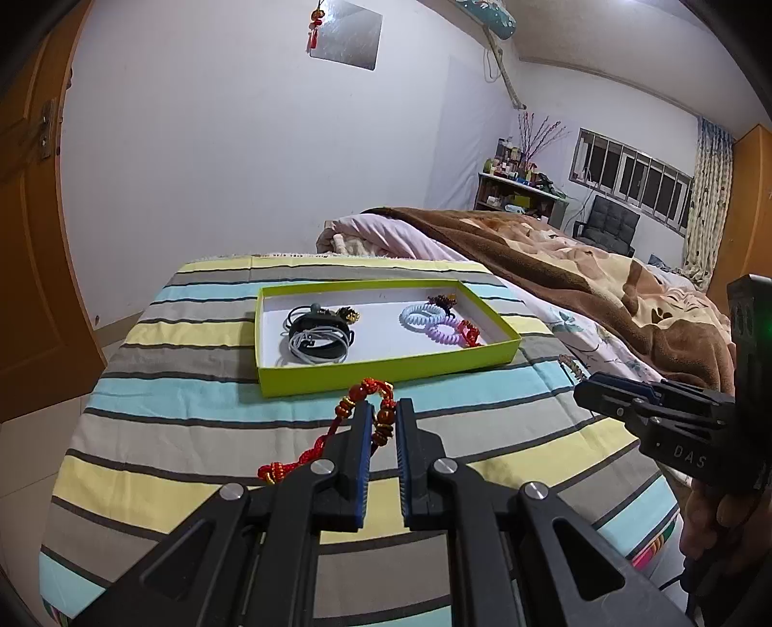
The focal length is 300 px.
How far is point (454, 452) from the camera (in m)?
0.221
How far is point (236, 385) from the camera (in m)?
0.243
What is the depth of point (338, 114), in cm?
115.4
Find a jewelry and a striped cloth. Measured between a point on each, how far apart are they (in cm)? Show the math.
Jewelry: at (422, 314), depth ≈ 38.4 cm
Striped cloth: at (178, 421), depth ≈ 19.8 cm
Gap in the image plane ≈ 24.3 cm
Depth gap = 38.4 − 19.8 = 18.6 cm
Distance = √(gap in the image plane² + depth gap²) = √(24.3² + 18.6²) = 30.6 cm
